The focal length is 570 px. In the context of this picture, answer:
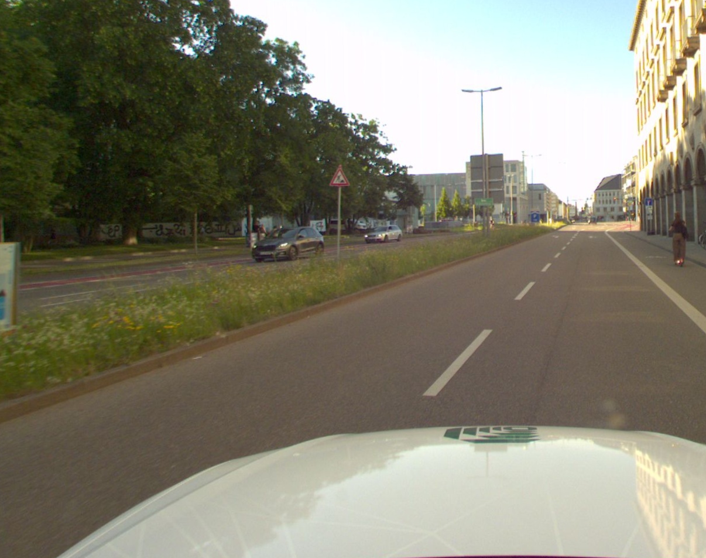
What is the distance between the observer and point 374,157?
65.4 meters

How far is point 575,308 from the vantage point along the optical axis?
9.03m

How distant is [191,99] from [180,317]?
1312 inches

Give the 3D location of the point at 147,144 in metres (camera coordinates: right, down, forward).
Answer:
(-10.77, -7.36, 33.74)

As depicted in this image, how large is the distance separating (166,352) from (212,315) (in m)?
1.48

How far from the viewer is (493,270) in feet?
52.9

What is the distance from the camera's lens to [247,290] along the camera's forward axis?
9.58m

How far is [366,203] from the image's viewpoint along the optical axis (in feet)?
196

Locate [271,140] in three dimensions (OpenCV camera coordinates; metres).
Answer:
(-6.50, -11.63, 49.89)

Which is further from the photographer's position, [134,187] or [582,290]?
[134,187]

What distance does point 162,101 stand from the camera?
33525 millimetres

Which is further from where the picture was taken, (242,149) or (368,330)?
(242,149)

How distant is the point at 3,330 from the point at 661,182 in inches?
1630

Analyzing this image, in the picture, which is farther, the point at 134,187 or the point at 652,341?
the point at 134,187

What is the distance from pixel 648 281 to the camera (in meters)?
12.4

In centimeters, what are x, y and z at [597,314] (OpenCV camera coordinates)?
(386, 58, 850)

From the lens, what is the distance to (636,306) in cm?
899

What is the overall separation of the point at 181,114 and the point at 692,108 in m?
28.0

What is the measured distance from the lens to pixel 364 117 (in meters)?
70.0

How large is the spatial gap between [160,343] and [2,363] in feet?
4.87

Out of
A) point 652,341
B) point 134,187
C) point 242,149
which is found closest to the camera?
point 652,341

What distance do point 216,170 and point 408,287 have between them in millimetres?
23989

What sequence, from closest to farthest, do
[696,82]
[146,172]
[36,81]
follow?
[696,82]
[36,81]
[146,172]
